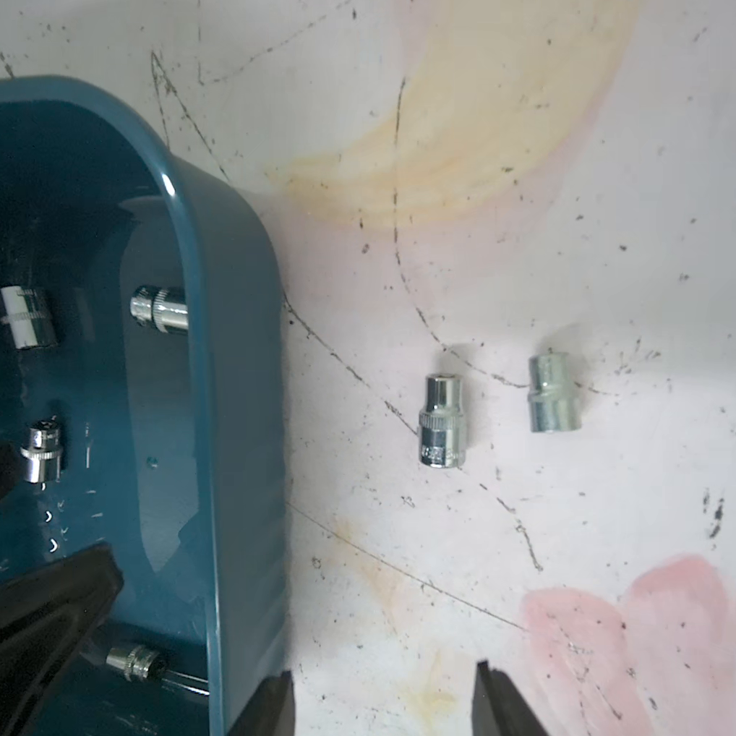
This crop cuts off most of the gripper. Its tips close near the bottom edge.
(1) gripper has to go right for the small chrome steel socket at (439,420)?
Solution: yep
